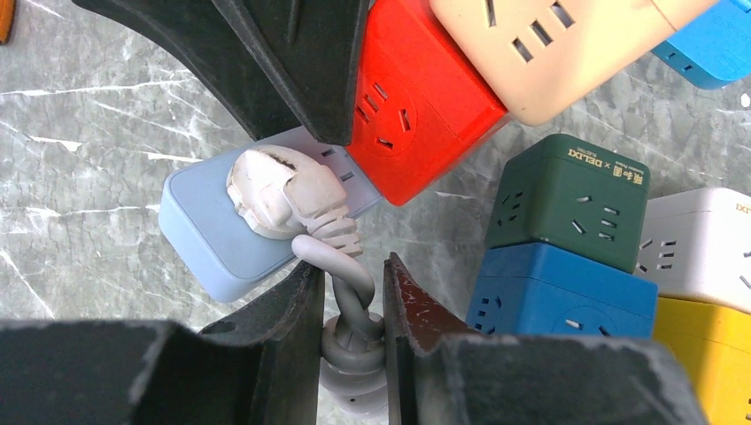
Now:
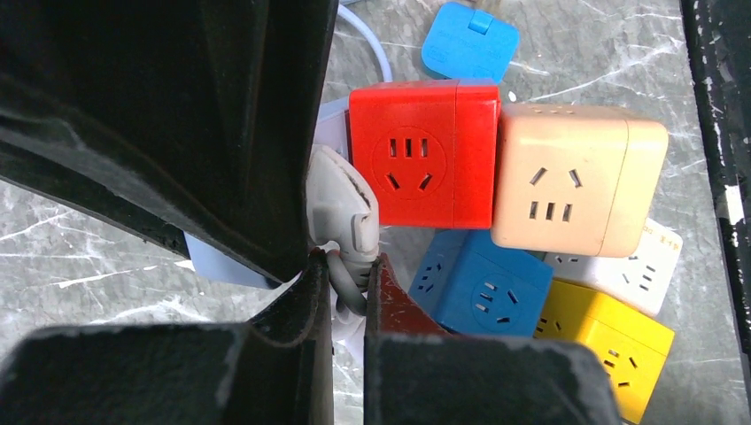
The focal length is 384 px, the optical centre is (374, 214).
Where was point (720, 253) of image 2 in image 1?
out of view
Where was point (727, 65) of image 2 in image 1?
out of view
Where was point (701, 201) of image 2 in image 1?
out of view
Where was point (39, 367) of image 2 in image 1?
on the gripper
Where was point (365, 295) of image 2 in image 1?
on the gripper
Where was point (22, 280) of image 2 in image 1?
[113, 138]
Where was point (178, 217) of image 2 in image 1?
moved
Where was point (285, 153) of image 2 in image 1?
moved
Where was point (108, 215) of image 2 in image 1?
moved
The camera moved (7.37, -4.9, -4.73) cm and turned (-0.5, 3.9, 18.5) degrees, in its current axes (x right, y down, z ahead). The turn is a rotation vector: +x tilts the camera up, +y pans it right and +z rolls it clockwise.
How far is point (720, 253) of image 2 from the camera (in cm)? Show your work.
Same point in image 1: out of view, so can't triangulate
Estimated depth ≈ 28.9 cm
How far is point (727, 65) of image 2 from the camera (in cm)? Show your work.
Same point in image 1: out of view, so can't triangulate
Estimated depth ≈ 28.4 cm
